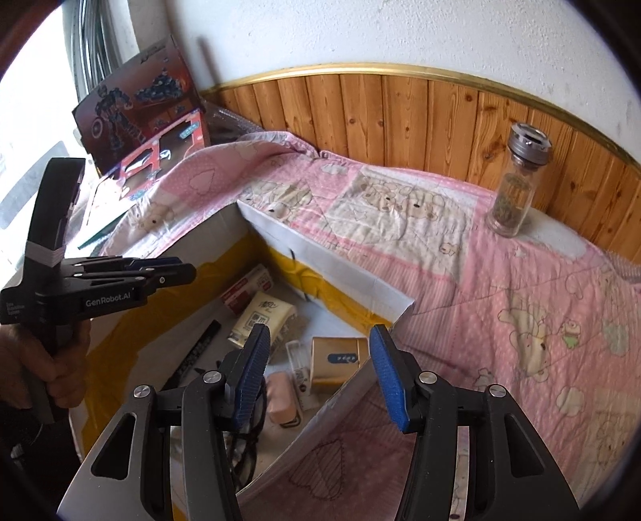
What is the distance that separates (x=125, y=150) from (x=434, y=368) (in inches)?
38.48

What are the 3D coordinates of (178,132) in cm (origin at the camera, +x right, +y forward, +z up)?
(-40.4, 56.1, 38.7)

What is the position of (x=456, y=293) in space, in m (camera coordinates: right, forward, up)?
(0.180, 0.282, -0.035)

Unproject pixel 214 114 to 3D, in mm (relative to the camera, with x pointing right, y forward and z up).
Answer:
(-322, 627, 479)

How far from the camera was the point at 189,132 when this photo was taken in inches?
21.27

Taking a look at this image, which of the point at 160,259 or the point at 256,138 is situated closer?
the point at 160,259

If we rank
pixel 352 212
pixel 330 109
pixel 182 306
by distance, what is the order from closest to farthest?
1. pixel 182 306
2. pixel 352 212
3. pixel 330 109

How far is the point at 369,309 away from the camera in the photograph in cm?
20.4

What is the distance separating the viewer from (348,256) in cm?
35.4

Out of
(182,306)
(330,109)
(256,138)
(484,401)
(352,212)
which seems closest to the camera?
(484,401)

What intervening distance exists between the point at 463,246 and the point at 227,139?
0.679m

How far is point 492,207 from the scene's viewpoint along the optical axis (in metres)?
0.340

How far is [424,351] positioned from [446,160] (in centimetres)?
36.4

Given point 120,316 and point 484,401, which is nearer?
point 484,401

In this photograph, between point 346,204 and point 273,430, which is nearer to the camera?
point 273,430

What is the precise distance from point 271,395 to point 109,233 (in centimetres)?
60.3

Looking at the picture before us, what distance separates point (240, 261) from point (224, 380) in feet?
0.833

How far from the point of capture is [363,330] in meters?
0.239

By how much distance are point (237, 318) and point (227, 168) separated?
0.385m

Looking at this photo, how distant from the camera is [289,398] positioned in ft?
0.656

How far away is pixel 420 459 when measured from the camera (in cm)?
4.5

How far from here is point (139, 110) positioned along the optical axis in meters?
0.521

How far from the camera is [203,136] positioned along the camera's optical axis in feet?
1.726
